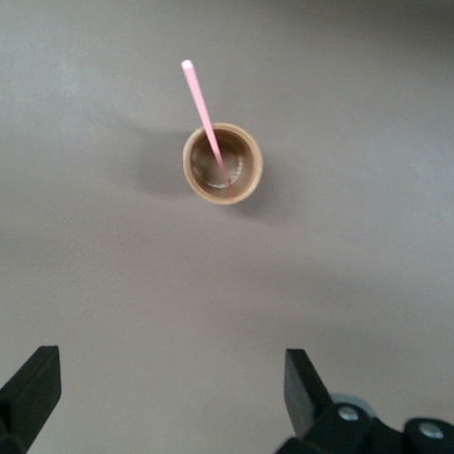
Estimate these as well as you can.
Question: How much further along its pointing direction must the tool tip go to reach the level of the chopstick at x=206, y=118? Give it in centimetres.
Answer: 21.0 cm

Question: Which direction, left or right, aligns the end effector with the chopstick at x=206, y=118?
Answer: right

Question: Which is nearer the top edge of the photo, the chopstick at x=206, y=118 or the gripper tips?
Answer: the chopstick at x=206, y=118

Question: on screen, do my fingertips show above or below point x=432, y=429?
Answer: above

